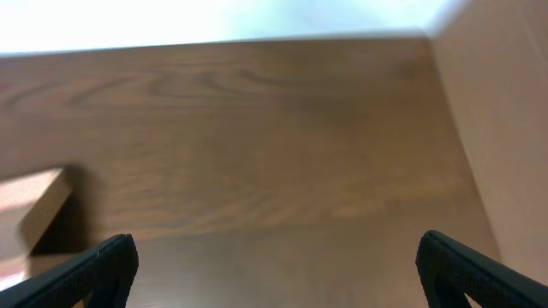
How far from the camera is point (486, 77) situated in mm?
468

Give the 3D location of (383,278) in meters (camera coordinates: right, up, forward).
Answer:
(0.175, -0.197, 0.433)

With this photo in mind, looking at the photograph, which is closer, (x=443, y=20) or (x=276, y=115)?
(x=276, y=115)

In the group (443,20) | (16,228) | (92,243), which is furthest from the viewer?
(443,20)

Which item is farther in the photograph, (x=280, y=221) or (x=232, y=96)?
(x=232, y=96)

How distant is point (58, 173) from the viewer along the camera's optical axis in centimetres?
42.2

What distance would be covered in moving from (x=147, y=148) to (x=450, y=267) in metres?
0.471

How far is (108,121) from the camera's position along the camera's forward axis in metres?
0.476

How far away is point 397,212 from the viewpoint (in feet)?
1.525

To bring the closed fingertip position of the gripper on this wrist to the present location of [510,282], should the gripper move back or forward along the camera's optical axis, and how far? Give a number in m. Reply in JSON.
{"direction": "back", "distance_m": 0.036}

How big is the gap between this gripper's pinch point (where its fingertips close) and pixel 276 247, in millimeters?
360

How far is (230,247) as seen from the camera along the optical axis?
0.431m

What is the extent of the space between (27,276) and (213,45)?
445 mm

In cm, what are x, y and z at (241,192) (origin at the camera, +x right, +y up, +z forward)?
(-4.9, -6.6, 45.7)

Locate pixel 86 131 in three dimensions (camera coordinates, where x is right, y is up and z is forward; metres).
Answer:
(-0.314, 0.036, 0.468)

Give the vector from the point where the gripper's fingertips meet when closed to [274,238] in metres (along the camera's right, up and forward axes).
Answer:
(0.005, -0.101, 0.345)

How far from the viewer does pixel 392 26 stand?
0.562 meters

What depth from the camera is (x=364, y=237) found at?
1.474 feet

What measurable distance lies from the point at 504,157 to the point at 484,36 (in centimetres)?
20.8

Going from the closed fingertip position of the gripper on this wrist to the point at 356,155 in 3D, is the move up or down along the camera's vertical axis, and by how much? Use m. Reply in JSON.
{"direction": "up", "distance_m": 0.030}

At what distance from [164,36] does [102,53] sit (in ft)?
0.401

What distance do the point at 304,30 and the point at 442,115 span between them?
311 mm

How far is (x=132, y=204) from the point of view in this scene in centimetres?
44.0

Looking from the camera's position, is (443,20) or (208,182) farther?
(443,20)

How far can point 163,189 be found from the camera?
44.9 centimetres

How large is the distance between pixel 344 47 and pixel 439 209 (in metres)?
0.349

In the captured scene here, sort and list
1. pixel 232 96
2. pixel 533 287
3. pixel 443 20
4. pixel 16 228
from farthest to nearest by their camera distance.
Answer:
pixel 443 20 → pixel 232 96 → pixel 16 228 → pixel 533 287
